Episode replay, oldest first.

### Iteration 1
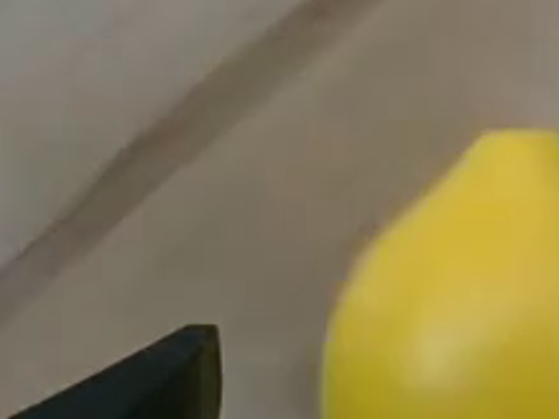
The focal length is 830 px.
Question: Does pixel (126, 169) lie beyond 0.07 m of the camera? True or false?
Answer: true


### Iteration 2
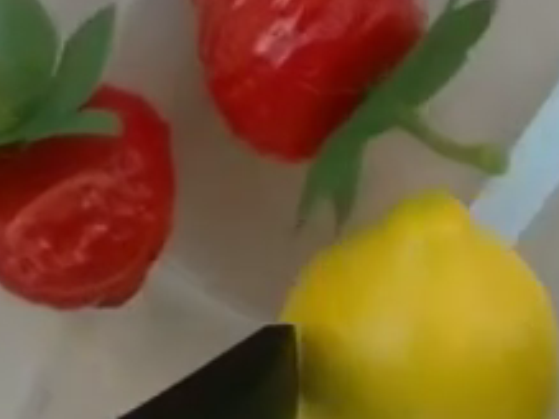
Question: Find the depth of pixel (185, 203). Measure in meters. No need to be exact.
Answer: around 0.15 m

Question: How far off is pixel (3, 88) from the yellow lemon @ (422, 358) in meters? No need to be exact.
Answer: around 0.06 m

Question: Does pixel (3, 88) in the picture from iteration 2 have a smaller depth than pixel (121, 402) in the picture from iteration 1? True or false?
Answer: false


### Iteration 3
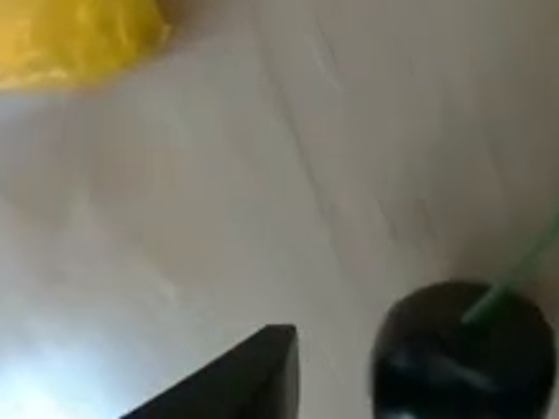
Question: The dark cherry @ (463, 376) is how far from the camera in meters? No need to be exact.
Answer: around 0.10 m


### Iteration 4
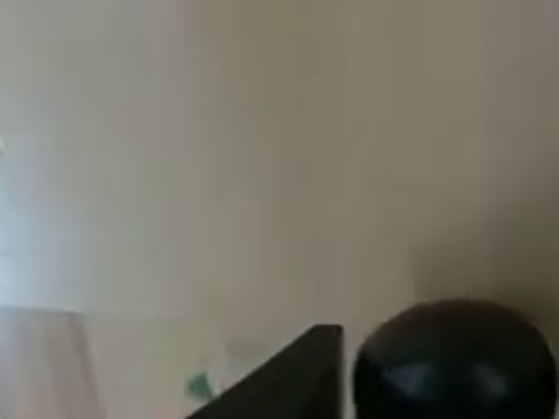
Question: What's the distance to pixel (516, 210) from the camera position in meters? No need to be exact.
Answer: around 0.10 m

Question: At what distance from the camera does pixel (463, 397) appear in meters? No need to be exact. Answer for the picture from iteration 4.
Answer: around 0.10 m

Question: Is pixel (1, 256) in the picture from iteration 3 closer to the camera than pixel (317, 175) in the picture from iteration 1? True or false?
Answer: false

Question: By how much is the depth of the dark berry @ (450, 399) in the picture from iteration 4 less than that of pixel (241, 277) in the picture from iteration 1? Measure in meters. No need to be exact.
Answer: 0.03 m

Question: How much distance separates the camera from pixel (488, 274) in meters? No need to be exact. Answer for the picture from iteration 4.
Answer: around 0.11 m

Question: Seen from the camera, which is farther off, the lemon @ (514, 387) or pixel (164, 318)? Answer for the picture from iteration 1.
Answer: pixel (164, 318)

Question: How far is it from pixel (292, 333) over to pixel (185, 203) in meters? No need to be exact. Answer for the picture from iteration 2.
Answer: around 0.05 m

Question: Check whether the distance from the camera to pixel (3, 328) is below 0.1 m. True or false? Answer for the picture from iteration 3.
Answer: false

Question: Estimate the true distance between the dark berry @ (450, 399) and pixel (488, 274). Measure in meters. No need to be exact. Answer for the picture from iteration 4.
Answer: around 0.02 m

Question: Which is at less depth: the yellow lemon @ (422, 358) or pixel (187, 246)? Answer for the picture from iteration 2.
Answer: the yellow lemon @ (422, 358)

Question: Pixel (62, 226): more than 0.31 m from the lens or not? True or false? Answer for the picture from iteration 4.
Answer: false

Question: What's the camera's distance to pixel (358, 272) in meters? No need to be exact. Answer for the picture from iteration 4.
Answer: around 0.12 m

